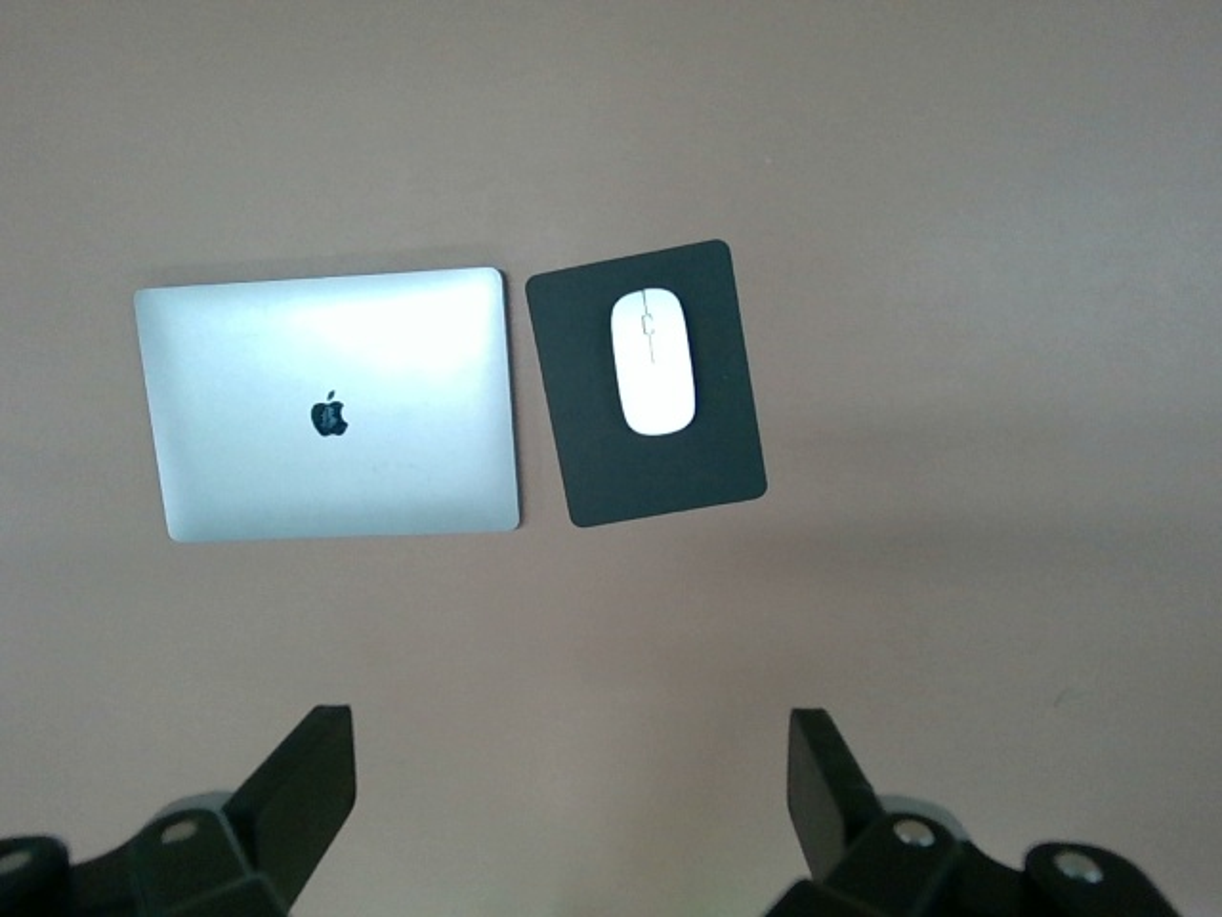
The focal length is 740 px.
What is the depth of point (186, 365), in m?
0.604
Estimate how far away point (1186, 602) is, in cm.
60.4
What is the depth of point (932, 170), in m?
0.563
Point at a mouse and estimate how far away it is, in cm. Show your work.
Location: (655, 381)
Opposite edges: (642, 289), (663, 435)
Span in pixels = sqrt((663 - 642)^2 + (435 - 289)^2) = 148 px
Real span: about 11.4 cm
Distance = focal length * real span / span in pixels = 740 * 11.4 / 148 = 57.0 cm
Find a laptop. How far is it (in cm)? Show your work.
Location: (333, 405)
Opposite edges: (152, 420), (510, 397)
Span in pixels = sqrt((510 - 152)^2 + (420 - 397)^2) = 359 px
Real span: about 30.4 cm
Distance = focal length * real span / span in pixels = 740 * 30.4 / 359 = 62.7 cm
